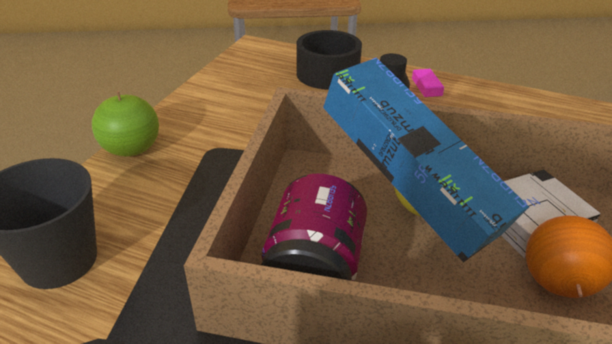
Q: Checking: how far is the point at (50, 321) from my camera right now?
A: 40 cm
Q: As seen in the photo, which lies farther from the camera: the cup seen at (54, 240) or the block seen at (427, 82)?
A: the block
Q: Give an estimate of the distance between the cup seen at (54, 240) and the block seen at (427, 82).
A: 50 cm
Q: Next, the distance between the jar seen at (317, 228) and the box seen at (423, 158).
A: 10 cm
